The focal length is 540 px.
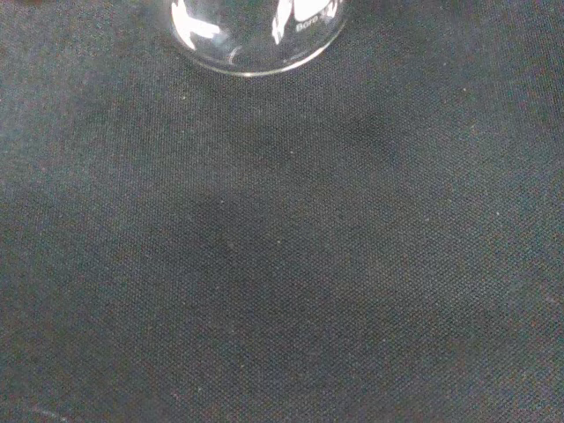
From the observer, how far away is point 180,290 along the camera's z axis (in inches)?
5.62

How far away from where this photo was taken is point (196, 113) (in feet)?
0.529

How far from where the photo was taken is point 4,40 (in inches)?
6.88

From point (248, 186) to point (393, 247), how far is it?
0.043 metres

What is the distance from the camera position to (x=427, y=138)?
15.4 centimetres

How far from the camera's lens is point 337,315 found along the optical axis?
0.454 feet

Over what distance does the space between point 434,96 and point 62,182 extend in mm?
111

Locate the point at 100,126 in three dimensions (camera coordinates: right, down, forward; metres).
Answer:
(-0.055, -0.026, 0.162)

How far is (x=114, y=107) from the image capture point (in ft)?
0.536

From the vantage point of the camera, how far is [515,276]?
139 millimetres

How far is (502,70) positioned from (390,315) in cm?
8.1

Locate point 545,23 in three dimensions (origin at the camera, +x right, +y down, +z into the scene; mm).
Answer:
(80, -58, 166)

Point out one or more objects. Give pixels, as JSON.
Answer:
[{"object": "beaker", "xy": [256, 36]}]

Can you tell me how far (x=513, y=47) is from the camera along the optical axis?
0.537 ft
